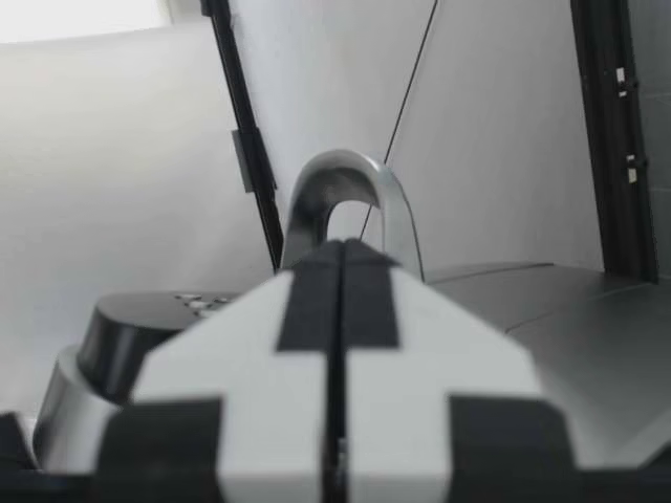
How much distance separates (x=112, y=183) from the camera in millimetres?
871

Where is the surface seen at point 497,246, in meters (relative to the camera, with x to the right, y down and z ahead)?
(0.121, -0.010, 0.492)

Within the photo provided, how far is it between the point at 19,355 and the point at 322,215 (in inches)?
31.15

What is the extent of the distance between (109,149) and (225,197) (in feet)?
0.53

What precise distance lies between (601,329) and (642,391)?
5.8 centimetres

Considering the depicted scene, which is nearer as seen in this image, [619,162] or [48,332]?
[619,162]

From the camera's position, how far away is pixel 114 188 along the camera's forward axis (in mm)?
872

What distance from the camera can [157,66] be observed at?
2.706 feet

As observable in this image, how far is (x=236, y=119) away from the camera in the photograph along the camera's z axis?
2.701 feet

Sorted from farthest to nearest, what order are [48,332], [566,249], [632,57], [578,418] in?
[48,332]
[566,249]
[632,57]
[578,418]

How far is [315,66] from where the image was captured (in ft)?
2.14

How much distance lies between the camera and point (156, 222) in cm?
88.0

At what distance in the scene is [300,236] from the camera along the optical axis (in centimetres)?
31.9

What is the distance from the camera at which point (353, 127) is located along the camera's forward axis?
625mm

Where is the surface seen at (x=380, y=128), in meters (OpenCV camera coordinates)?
(0.042, -0.116, 0.586)

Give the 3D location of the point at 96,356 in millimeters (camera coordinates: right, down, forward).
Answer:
(-82, 33, 232)

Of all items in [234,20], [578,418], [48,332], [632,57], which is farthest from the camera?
[48,332]

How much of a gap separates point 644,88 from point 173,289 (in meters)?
0.69

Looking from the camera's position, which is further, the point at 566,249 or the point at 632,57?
the point at 566,249

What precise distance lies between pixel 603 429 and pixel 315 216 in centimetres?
16.3

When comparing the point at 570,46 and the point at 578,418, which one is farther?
the point at 570,46

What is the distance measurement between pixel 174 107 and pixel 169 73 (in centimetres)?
4.1

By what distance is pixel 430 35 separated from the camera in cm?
49.0
